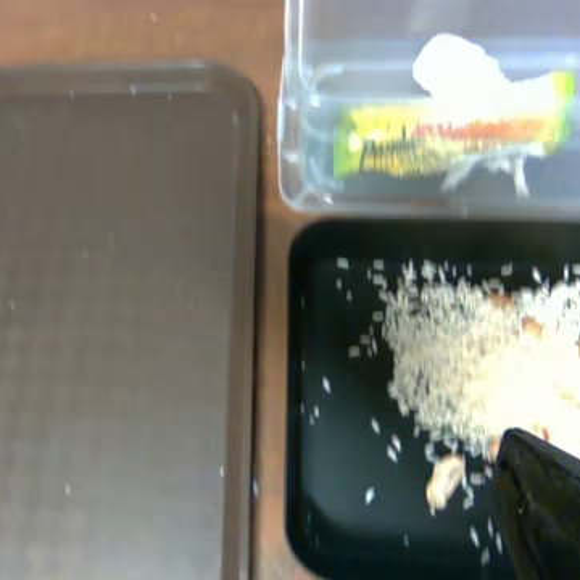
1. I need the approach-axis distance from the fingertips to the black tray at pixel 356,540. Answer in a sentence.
Counting only the direction the gripper points, the black tray at pixel 356,540 is ahead of the jaw tips by 4.8 in.
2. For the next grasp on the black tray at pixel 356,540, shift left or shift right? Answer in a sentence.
Relative to the end effector, the black tray at pixel 356,540 falls on the right.
